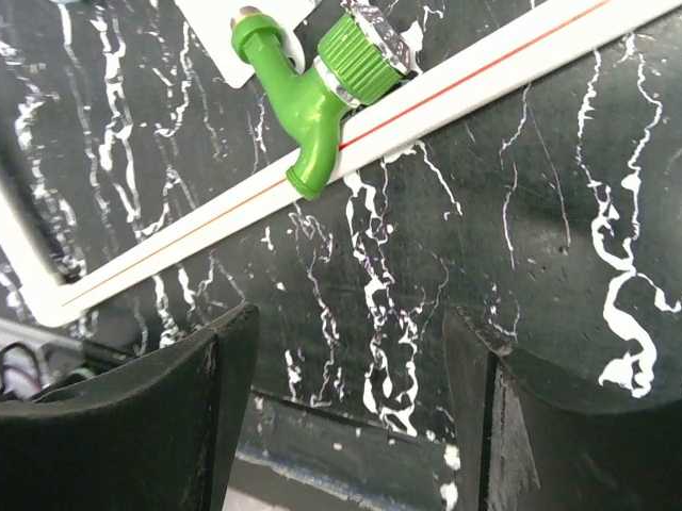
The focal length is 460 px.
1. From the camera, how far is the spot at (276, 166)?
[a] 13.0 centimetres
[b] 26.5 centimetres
b
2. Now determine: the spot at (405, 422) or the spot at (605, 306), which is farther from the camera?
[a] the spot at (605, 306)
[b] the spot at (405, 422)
b
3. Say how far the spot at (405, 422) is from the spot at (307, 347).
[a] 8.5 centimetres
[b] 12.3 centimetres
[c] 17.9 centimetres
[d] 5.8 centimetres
a
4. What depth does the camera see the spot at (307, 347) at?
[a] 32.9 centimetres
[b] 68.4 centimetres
a
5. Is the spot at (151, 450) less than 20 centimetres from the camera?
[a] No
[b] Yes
b
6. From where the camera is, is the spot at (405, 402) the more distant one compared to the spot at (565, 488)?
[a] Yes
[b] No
a
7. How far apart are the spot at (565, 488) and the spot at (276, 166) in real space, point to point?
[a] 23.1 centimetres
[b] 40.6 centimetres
a
